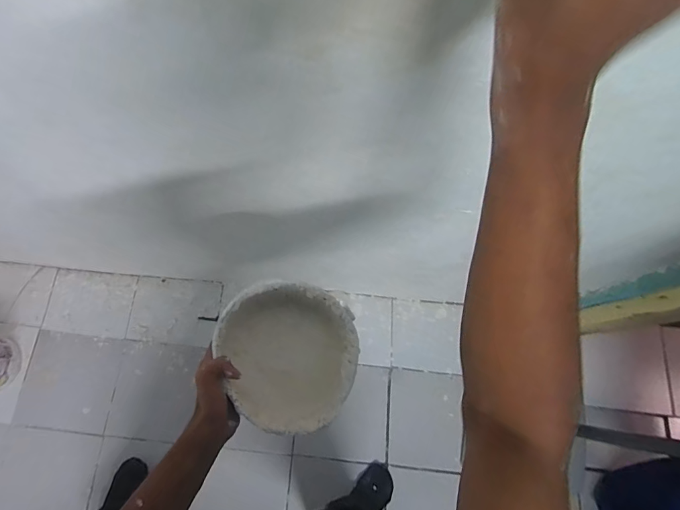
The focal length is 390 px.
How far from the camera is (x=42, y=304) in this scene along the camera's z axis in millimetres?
1175

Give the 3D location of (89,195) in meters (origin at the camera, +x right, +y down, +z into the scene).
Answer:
(-0.507, -0.120, 0.738)

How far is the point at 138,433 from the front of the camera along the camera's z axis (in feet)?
3.706

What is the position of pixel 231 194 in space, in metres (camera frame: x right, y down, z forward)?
(-0.203, -0.110, 0.702)

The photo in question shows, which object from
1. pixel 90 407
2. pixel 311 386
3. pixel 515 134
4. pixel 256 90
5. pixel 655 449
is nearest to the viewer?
pixel 515 134

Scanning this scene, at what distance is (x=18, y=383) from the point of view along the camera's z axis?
1101mm

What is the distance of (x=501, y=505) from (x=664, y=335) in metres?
1.464

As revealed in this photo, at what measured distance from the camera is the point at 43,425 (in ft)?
3.594

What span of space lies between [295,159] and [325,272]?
807 millimetres

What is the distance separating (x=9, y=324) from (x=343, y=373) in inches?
48.22

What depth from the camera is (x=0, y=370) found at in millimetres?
1028

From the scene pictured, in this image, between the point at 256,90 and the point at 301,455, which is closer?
the point at 256,90

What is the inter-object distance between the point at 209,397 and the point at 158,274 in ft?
2.894

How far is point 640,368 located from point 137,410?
1672 millimetres

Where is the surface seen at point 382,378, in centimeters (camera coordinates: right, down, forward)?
(12.9, 40.2, 129.4)

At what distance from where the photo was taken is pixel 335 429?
1.292 m

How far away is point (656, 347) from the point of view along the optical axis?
4.647 ft

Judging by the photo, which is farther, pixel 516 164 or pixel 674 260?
pixel 674 260

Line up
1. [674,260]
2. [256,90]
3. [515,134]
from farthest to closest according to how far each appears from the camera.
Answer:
[674,260], [256,90], [515,134]

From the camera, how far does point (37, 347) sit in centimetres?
113.8

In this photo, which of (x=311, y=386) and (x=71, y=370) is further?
(x=71, y=370)

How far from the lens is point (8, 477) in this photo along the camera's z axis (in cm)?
103.3

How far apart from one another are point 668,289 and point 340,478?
96.1cm
